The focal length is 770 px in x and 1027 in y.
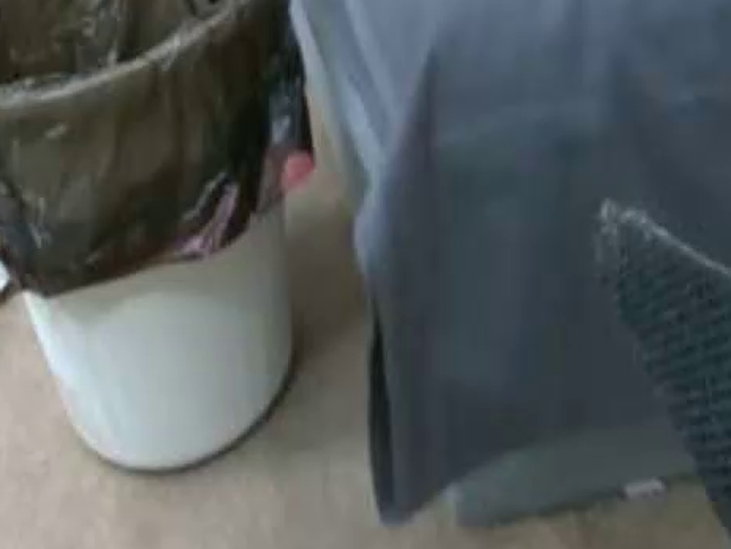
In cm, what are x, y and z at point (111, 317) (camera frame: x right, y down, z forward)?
(-16.8, 2.2, 49.0)

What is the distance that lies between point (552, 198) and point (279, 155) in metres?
0.198

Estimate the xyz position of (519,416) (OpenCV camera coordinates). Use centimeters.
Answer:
(7.2, 5.2, 39.9)

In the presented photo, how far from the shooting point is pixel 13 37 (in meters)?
0.569

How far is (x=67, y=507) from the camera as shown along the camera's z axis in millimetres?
562

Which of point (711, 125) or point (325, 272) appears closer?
point (711, 125)

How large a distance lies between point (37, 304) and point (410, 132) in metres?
0.314

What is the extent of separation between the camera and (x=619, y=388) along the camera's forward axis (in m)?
0.416

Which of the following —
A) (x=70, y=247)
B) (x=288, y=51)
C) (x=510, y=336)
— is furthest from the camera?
(x=288, y=51)

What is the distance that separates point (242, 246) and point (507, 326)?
0.209 metres

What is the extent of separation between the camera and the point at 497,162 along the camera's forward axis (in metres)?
0.346

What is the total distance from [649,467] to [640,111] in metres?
0.235

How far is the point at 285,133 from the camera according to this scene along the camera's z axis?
49.9 centimetres

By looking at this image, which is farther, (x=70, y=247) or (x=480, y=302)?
(x=70, y=247)

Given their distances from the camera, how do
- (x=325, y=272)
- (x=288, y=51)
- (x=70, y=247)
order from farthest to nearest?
(x=325, y=272) → (x=288, y=51) → (x=70, y=247)

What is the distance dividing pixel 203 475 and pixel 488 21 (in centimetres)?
35.0

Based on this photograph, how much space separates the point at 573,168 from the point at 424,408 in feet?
0.342

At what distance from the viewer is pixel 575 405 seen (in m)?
0.411

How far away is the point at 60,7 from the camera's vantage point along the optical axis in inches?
23.36

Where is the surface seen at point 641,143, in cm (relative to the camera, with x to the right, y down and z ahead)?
(11.6, -4.3, 35.8)

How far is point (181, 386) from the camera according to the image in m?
0.534

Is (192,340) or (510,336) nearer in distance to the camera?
(510,336)

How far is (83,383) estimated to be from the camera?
0.534 meters
